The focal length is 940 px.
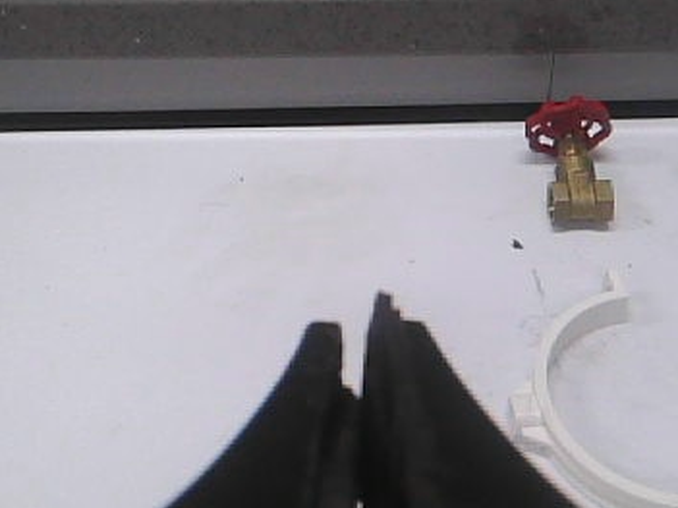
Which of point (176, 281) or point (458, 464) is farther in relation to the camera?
point (176, 281)

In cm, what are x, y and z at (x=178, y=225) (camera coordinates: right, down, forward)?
(-9.4, -1.7, 55.8)

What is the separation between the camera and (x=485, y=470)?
3.40 inches

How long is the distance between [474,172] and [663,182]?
11.3 centimetres

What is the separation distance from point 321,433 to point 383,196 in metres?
0.47

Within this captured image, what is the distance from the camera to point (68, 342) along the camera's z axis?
50.1 cm

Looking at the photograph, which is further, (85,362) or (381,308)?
(85,362)

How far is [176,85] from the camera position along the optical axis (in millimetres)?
611

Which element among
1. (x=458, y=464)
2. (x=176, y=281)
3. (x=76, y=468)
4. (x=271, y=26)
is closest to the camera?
(x=458, y=464)

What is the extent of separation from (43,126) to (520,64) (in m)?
0.32

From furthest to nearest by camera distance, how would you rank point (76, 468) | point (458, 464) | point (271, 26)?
point (271, 26) → point (76, 468) → point (458, 464)

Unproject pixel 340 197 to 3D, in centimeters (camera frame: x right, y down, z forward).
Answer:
(0.1, -3.4, 56.7)

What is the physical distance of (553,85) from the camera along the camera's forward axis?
0.60 metres

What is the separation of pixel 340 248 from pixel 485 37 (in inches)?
6.34

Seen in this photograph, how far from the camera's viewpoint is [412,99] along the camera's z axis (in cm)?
61.3

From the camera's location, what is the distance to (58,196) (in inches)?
22.89

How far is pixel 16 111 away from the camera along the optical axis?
0.63m

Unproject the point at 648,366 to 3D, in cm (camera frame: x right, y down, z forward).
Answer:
(15.2, 5.5, 47.0)

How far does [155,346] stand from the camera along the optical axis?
496 millimetres

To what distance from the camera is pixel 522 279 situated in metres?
0.51

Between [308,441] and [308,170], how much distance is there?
499 mm

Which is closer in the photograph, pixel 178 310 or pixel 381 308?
pixel 381 308

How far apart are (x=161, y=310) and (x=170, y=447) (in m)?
0.09
